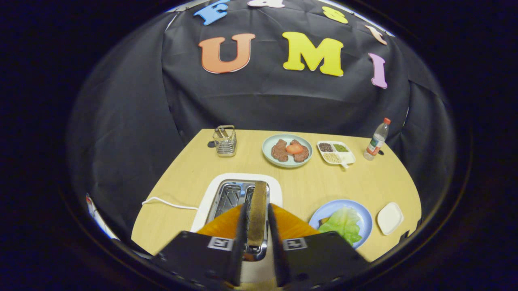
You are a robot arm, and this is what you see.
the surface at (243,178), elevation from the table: 6.8 inches
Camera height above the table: 13.4 inches
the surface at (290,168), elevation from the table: 0.0 inches
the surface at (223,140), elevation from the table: 3.1 inches
